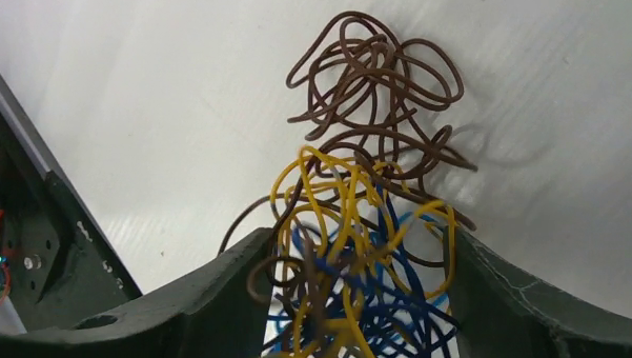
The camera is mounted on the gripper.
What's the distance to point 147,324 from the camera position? 7.3 cm.
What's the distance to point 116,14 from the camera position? 26.8 cm.
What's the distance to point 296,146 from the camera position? 19.5 cm.
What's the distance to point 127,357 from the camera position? 6.0 cm.
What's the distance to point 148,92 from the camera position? 25.4 cm.
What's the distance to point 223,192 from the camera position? 22.4 cm.
